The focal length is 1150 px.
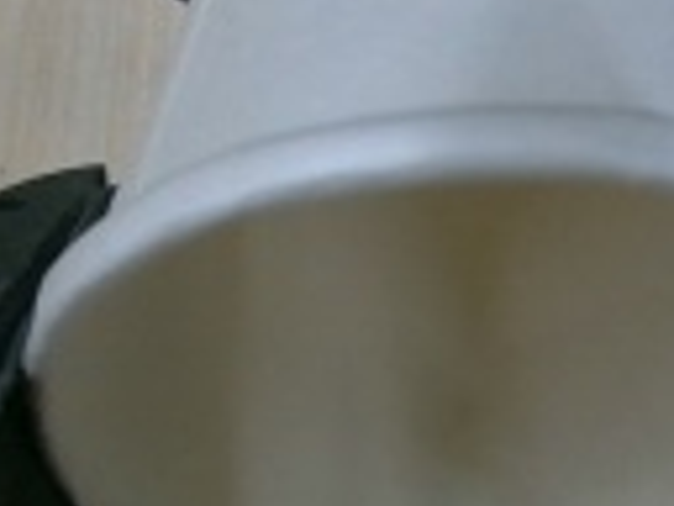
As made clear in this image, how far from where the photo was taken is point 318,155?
5.3 cm

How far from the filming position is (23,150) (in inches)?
7.78

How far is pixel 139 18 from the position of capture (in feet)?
0.642

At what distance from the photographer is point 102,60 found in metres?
0.196

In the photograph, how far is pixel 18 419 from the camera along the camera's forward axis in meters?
0.073

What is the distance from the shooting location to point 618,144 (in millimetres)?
51

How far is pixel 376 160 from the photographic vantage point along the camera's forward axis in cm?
5.2

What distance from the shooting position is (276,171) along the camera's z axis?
55mm
